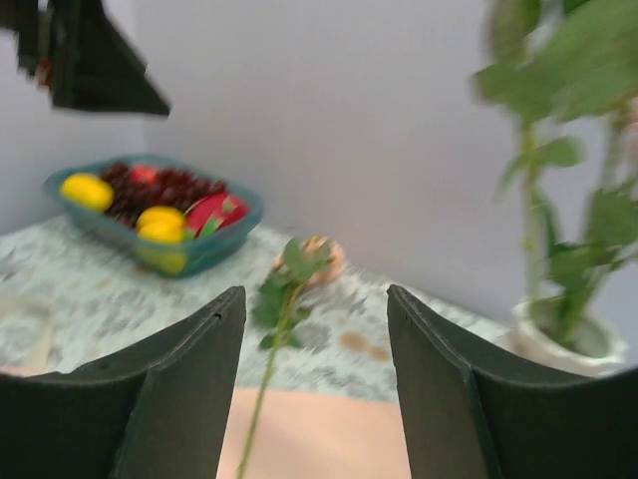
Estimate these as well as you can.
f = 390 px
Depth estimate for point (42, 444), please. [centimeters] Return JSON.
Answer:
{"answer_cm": 4.6}
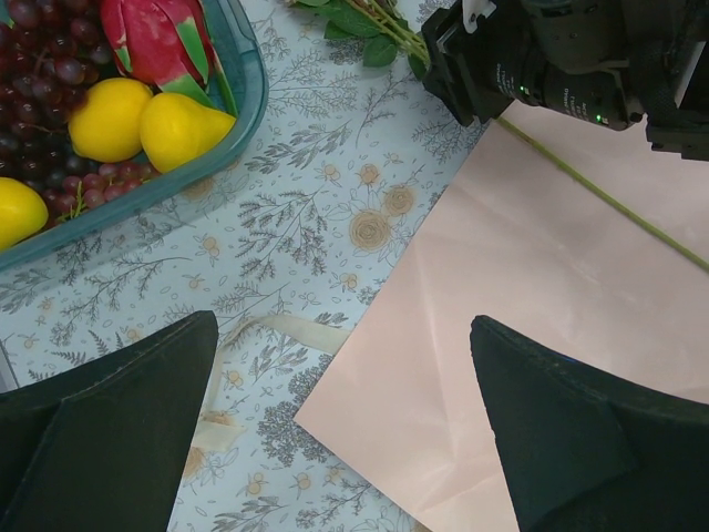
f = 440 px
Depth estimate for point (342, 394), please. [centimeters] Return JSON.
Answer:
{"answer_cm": 40.5}
